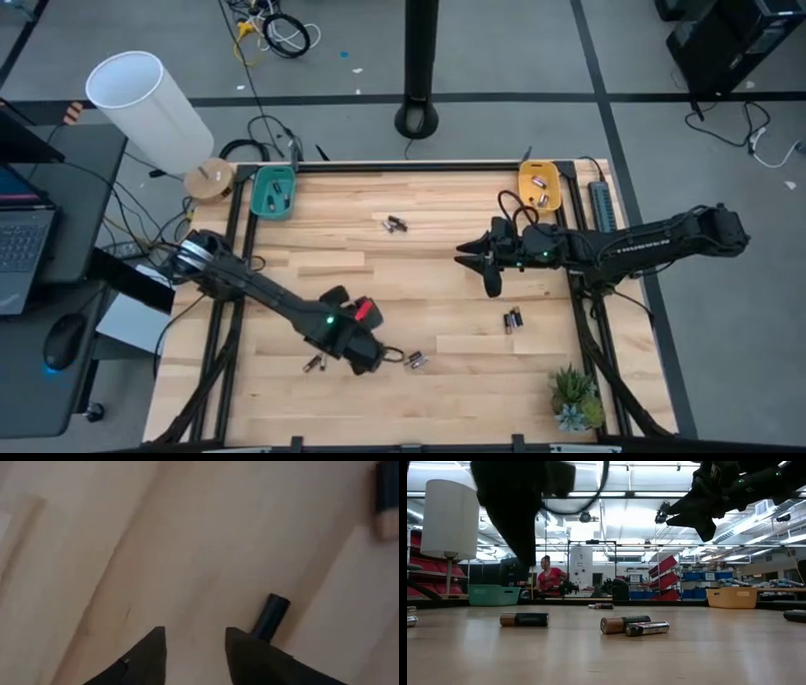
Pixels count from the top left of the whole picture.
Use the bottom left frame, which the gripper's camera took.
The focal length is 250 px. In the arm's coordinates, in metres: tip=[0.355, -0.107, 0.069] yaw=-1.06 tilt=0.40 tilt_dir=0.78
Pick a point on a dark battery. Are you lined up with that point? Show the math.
Dark battery: pixel (269, 616)
Going straight down, the gripper lands at: (197, 623)
Gap right in the picture ~ 0.048 m
Gap up in the picture ~ 0.006 m
Picture right, in the arm's axes = (cos(yaw), sin(yaw)) = (cos(-1.06), sin(-1.06)) = (0.489, -0.872)
Picture up, in the arm's axes = (-sin(yaw), cos(yaw)) = (0.872, 0.489)
Move = gap right * picture right + gap up * picture up = 0.048 * (0.489, -0.872) + 0.006 * (0.872, 0.489) = (0.029, -0.039) m
New position = tip + move = (0.355, -0.107) + (0.029, -0.039) = (0.384, -0.146) m
Distance to move = sqrt(0.029**2 + (-0.039)**2) = 0.049 m
Lined up (within 0.02 m)? 0.049 >= 0.02, so no
